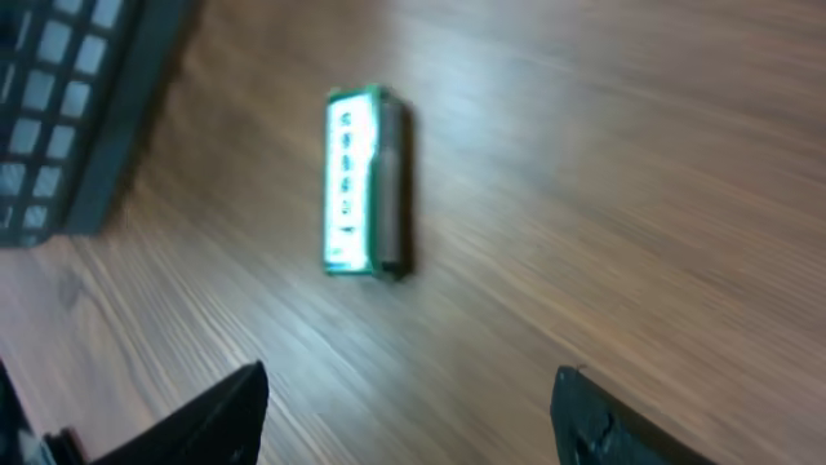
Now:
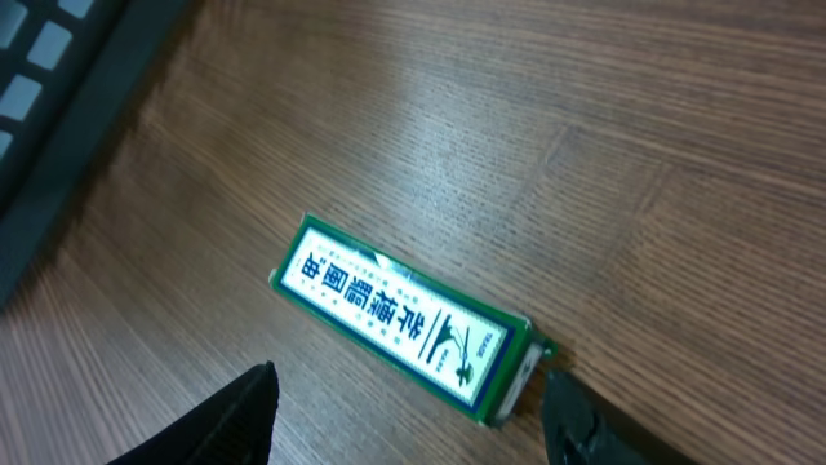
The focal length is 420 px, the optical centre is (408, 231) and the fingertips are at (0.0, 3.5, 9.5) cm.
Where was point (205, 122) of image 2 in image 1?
[237, 64]
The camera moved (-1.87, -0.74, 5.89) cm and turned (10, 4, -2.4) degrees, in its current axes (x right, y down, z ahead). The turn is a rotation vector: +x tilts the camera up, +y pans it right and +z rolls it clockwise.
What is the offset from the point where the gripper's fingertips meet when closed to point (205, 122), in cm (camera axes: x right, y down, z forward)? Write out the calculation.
Match in image 1: (237, 64)
Lens distortion: small
Without the rotation = (237, 64) rotated by (-10, -4, 2.4) degrees = (218, 133)
Parallax in x = 218 - 205 = 13 px
Pixels from centre = 218 - 408 = -190 px
Depth = (focal length × move right - pixels from centre × move ahead) / parallax = (420 × (-1.87) - (-190) × 5.89) / 13 = (-785.4 - (-1119.1)) / 13 = 333.7 / 13 = 25.7 cm
Right of the camera ≈ -12.6 cm
Down from the camera ≈ -6.8 cm
Offset = (right, down, depth) - fingertips = (-12.6, -6.8, 25.7) - (0.0, 3.5, 9.5) = (-12.6, -10.3, 16.2) cm
Would closing now pinch that exact spot? no
